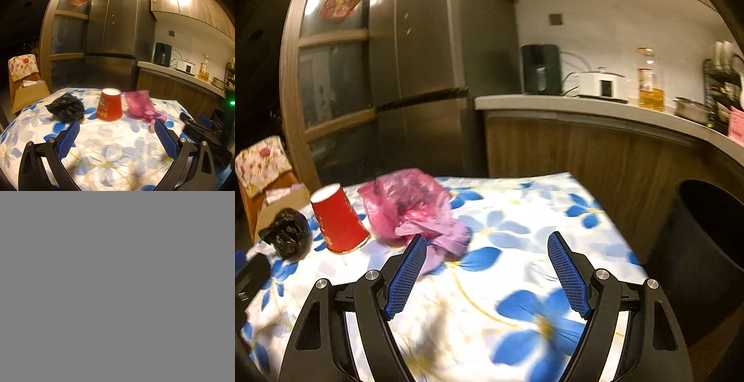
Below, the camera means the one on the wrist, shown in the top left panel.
When the point at (99,140) and the upside-down red paper cup at (109,106) are compared by distance to the camera, the closer is the point at (99,140).
When the crumpled black plastic bag at (66,108) and the pink plastic bag at (139,105) are compared by distance to the camera, the closer is the crumpled black plastic bag.
When the flowered tablecloth at (111,148) and the dark fridge at (111,44) are compared by distance to the camera, the closer is the flowered tablecloth.
When the point at (141,116) and the point at (92,47) are compared by distance to the camera, the closer is the point at (141,116).
When the point at (133,148) and the point at (108,121) are compared by distance to the camera, the closer is the point at (133,148).
When the point at (77,47) and the point at (99,104) are compared by distance to the camera, the closer is the point at (99,104).
The 3D distance between the flowered tablecloth at (111,148) and the pink plastic bag at (139,105) comes to 147 millimetres.
